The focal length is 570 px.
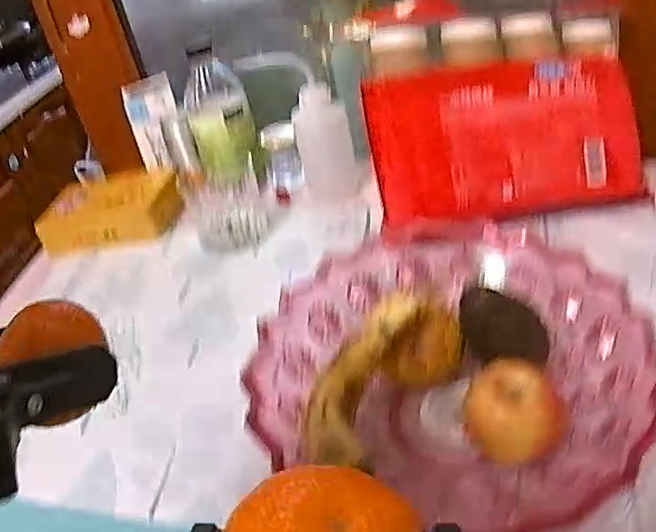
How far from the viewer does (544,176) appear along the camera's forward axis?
1.716 ft

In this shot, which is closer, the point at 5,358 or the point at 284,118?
the point at 5,358

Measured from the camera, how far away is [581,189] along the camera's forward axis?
52.8 centimetres

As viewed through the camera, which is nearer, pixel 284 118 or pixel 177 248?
pixel 177 248

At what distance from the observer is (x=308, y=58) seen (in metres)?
0.711

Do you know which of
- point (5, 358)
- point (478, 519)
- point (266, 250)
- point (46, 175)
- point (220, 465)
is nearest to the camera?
point (5, 358)

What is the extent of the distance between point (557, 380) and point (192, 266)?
0.388 metres

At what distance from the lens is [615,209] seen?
0.555 metres

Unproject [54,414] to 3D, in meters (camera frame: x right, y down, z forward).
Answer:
(-0.076, 0.038, 0.140)

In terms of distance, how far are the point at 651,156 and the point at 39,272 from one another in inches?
31.13

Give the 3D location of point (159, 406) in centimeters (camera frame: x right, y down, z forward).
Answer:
(-14.0, 11.3, 44.5)

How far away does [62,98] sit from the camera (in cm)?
174.0

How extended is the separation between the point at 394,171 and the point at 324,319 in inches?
7.07

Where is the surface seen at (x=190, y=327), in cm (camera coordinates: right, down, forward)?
(-12.9, 5.5, 51.9)

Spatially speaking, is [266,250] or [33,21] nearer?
[266,250]

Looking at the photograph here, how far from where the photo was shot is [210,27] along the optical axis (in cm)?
69.1

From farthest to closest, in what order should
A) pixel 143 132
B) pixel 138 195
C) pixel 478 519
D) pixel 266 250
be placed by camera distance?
pixel 143 132
pixel 138 195
pixel 266 250
pixel 478 519

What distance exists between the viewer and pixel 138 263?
0.628m

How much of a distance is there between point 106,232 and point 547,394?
54.2 centimetres

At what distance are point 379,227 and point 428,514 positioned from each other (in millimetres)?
349

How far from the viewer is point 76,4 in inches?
25.86

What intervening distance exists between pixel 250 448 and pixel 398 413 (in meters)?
0.111

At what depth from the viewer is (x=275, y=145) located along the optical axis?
26.04 inches
